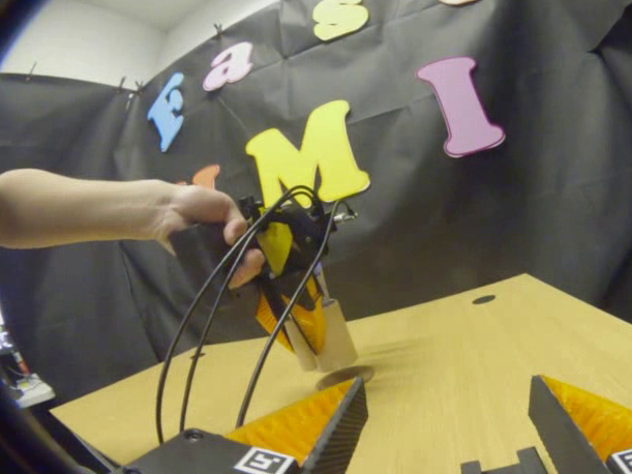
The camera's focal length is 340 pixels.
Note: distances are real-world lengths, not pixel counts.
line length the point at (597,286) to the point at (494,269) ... 26 centimetres.
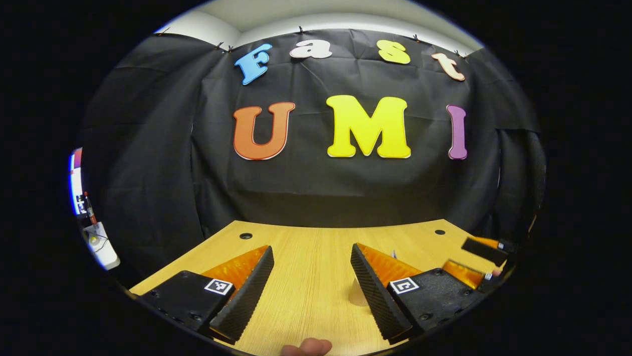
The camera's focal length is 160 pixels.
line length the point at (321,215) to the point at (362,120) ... 48 centimetres.
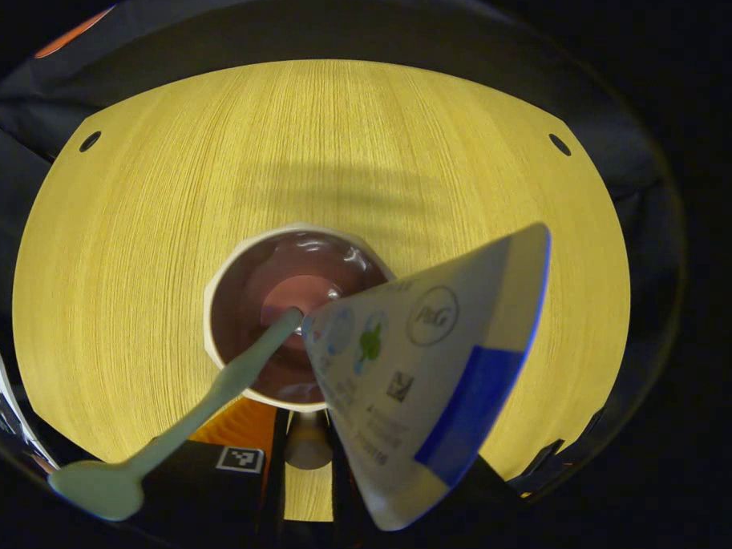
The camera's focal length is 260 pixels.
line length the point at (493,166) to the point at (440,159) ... 10 centimetres.
